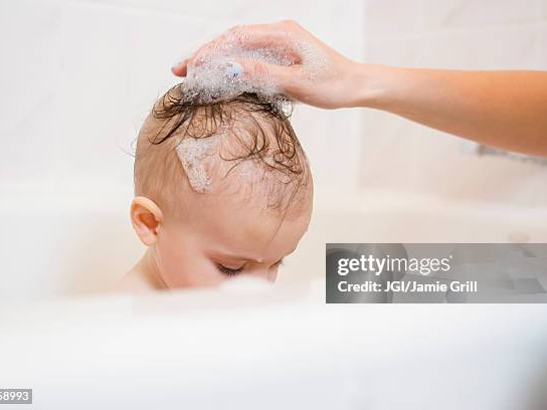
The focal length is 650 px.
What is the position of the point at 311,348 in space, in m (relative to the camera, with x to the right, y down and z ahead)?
(0.03, 0.13, 0.59)

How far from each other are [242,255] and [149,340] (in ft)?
0.70

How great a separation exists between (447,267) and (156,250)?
373 mm

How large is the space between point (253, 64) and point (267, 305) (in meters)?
0.28

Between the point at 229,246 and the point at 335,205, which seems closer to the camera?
the point at 229,246

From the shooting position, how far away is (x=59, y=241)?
1.02 metres

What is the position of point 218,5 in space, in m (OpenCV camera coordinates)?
(-0.10, -0.35, 1.14)

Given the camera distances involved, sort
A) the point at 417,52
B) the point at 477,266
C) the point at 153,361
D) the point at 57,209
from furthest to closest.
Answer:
the point at 417,52, the point at 57,209, the point at 477,266, the point at 153,361

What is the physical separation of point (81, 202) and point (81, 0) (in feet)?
1.08

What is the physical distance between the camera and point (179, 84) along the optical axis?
0.82 metres

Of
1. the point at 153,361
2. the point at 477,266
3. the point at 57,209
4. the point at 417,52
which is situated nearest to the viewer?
the point at 153,361

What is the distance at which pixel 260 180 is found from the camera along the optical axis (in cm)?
72

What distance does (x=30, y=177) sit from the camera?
103cm

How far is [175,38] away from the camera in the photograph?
1087 millimetres

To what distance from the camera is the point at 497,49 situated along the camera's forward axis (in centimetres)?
113

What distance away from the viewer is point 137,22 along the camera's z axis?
1.08 metres

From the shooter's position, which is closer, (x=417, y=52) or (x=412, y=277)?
(x=412, y=277)

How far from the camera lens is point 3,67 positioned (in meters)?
1.00

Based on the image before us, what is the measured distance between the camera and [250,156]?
0.71m

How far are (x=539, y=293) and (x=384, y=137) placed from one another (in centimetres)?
53

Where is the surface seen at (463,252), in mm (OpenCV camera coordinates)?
(258, 65, 890)

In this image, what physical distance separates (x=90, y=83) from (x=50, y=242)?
273 mm
